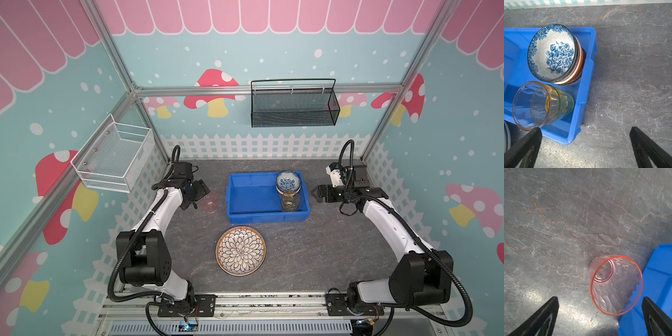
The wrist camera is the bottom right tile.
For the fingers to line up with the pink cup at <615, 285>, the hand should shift 4.4cm right.
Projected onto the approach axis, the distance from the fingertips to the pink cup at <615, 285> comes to 11.1cm.
